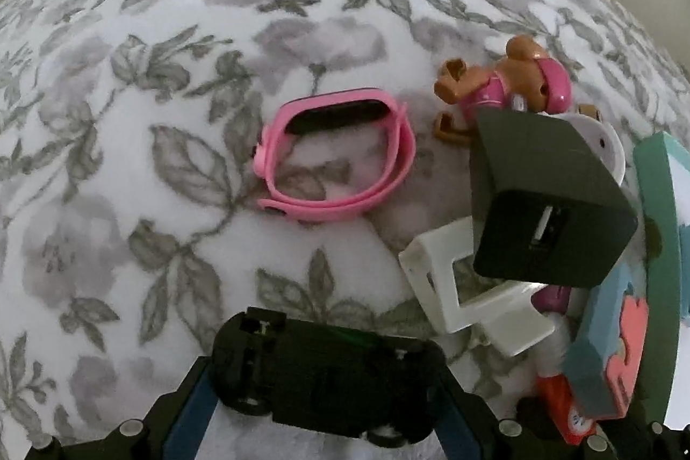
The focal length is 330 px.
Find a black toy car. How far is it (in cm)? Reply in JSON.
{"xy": [327, 382], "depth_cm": 10.0}
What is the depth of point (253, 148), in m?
0.131
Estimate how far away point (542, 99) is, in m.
0.104
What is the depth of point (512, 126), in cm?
7.8
